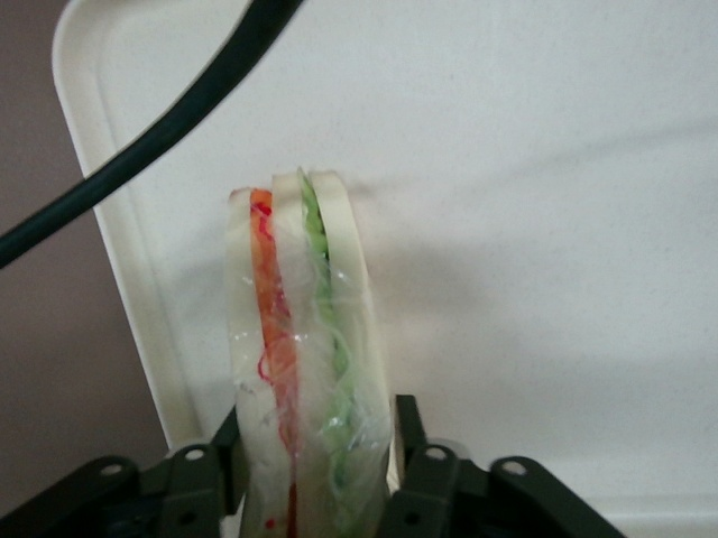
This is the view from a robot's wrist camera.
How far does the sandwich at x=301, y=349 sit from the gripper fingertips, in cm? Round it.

5 centimeters.

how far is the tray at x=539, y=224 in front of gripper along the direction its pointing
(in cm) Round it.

That'd be 2 centimeters.

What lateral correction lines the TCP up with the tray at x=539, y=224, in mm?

82 millimeters to the right, more or less.

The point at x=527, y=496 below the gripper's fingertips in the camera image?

Yes.

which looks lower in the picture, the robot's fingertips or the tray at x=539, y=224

The robot's fingertips are lower in the picture.

